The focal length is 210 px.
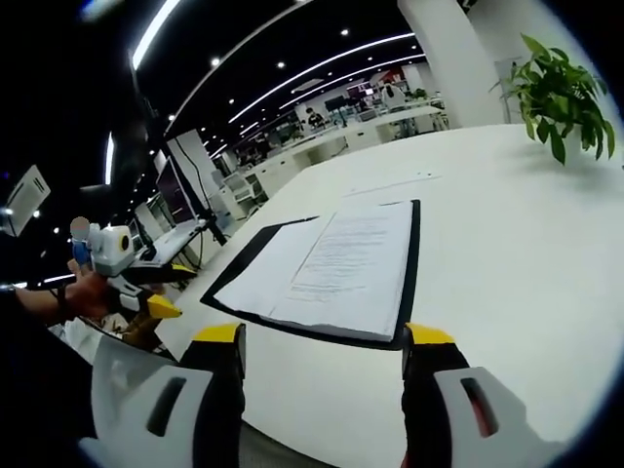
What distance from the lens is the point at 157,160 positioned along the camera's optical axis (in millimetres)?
3552

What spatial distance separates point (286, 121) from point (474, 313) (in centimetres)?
609.5

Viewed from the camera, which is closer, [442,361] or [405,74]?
[442,361]

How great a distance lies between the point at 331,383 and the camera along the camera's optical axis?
0.597 feet

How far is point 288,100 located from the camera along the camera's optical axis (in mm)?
5008

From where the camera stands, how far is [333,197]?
2.024 ft

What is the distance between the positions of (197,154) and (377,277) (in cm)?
502.5

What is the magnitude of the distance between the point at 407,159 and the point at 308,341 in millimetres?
662

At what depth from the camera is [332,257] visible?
1.172 ft

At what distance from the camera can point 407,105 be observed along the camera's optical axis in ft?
11.461

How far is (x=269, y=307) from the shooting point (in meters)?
0.315

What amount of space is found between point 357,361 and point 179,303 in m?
0.558

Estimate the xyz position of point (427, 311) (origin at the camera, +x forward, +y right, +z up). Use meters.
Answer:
(0.204, 0.124, -0.084)

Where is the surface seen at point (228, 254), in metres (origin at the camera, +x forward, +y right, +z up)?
(0.621, -0.295, -0.053)

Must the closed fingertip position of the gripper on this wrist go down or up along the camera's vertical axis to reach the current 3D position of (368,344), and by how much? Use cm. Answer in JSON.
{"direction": "down", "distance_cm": 5.8}

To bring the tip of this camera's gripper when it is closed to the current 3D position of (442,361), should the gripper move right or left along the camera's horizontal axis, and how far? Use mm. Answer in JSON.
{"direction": "right", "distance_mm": 38}

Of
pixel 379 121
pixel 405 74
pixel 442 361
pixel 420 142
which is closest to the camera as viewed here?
pixel 442 361

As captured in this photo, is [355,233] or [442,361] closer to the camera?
[442,361]

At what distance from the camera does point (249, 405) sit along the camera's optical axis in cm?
18.4

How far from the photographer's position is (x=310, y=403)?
0.169 m

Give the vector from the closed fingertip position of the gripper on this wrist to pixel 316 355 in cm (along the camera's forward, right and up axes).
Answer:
(9.6, -0.8, -7.9)

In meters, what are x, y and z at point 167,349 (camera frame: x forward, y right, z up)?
(0.339, -0.366, -0.266)

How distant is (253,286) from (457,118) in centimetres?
282.7

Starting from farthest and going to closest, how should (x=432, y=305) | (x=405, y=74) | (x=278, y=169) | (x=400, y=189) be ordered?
(x=405, y=74), (x=278, y=169), (x=400, y=189), (x=432, y=305)

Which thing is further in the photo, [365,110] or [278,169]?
[365,110]

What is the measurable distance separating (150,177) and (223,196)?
3001 millimetres

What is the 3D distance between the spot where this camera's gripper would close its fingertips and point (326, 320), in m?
0.130
